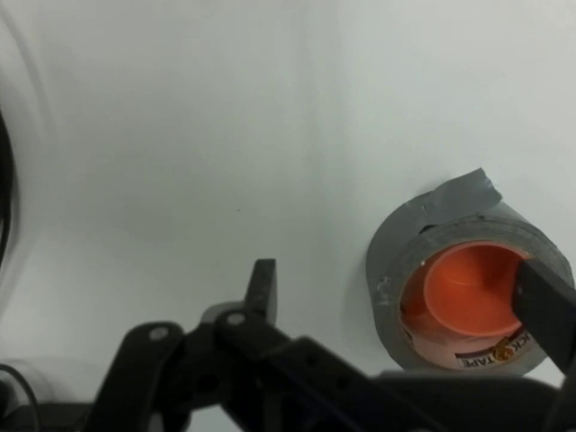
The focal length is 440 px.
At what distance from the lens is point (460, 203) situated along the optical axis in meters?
0.223

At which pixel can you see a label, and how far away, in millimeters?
(477,360), 235 millimeters

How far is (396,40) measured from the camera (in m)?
0.231

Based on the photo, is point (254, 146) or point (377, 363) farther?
point (377, 363)

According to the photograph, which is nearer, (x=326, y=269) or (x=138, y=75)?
(x=138, y=75)

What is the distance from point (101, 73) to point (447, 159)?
200 millimetres

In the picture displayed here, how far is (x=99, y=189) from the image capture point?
0.271 metres

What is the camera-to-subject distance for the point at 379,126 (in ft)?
0.808

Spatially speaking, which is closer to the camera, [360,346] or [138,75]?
[138,75]

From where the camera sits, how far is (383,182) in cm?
25.7

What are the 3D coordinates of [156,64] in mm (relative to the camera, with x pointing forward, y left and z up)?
(245, 72, 83)

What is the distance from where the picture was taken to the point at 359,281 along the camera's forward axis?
0.918 ft

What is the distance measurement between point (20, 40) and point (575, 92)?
303 mm

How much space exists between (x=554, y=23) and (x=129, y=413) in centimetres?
25.7

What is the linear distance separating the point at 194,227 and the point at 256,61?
0.106m

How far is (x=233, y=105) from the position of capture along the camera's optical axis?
9.79 inches

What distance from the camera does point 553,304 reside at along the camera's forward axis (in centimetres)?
13.0

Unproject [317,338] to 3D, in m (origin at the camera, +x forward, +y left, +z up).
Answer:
(0.297, -0.020, -0.083)
